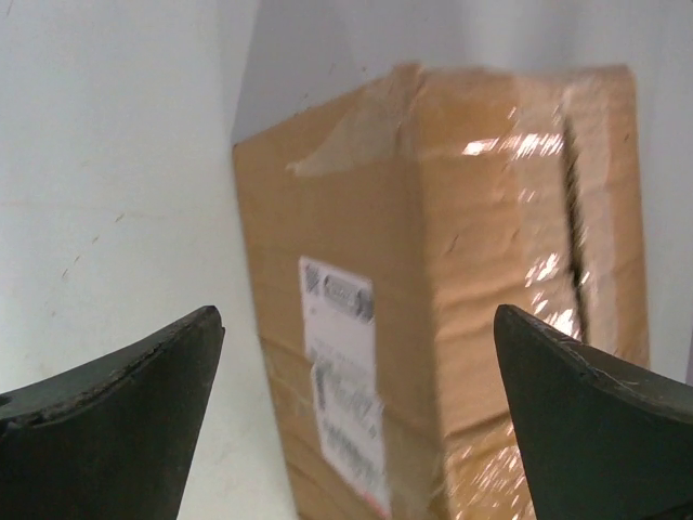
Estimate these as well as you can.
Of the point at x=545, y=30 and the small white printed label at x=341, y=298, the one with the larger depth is the point at x=545, y=30.
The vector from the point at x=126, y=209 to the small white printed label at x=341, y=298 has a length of 6.7 in.
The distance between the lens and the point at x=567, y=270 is 7.2 in.
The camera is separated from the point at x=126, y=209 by 11.9 in.
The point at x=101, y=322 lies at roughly 11.8 in from the camera.
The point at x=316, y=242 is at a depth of 9.1 in.
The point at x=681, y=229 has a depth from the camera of 24.4 in.
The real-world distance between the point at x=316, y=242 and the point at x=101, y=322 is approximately 6.4 in.
